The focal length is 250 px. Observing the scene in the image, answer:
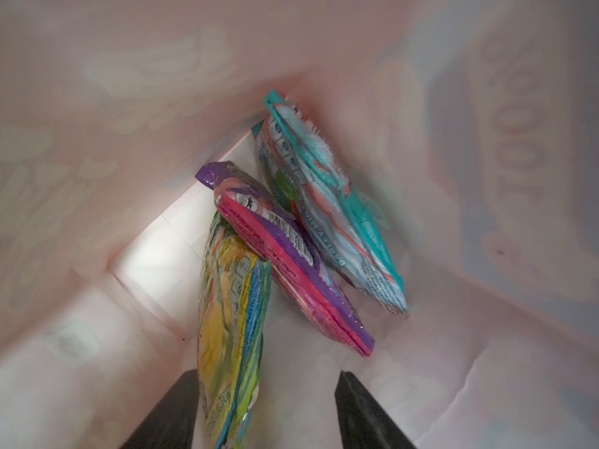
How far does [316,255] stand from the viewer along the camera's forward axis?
0.548 feet

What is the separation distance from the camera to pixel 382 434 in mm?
64

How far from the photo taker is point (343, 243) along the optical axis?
0.548 ft

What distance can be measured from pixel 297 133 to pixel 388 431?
0.151 m

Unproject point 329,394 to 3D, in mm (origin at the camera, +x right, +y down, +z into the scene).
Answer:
(20, 112, 175)

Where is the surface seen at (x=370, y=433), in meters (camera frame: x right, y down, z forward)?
(0.018, 0.051, 0.066)

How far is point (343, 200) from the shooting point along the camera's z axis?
0.548 feet

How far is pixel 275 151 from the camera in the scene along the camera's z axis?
18.5 centimetres

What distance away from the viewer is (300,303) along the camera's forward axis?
0.525ft

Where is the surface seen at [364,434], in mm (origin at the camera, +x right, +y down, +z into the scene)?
(18, 54, 69)

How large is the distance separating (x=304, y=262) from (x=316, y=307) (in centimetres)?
2.8

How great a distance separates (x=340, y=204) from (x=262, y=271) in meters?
0.067

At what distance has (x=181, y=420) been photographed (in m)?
0.066

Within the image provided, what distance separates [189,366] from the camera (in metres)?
0.224

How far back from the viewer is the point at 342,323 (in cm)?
16.1
